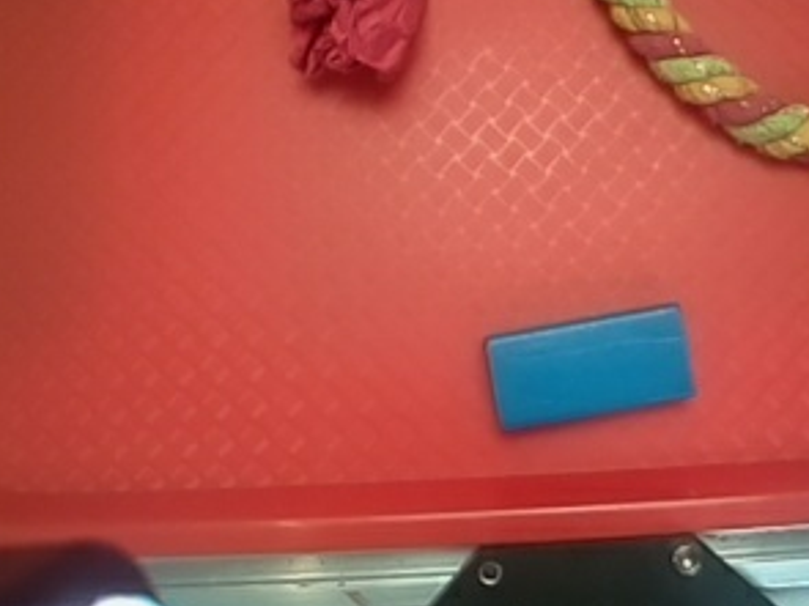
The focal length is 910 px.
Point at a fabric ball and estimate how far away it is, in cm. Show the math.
Pixel: (357, 4)
Edge pixels: (289, 8), (426, 8)
Size in pixels = 426 - 289 = 137 px
Actual size ≈ 4.0 cm
Distance from the camera = focal length × actual size / size in pixels = 910 × 4.0 / 137 = 26.6 cm
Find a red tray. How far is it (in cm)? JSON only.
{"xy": [135, 437], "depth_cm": 28.4}
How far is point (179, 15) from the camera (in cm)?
29.4
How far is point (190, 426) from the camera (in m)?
0.285
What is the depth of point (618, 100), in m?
0.294
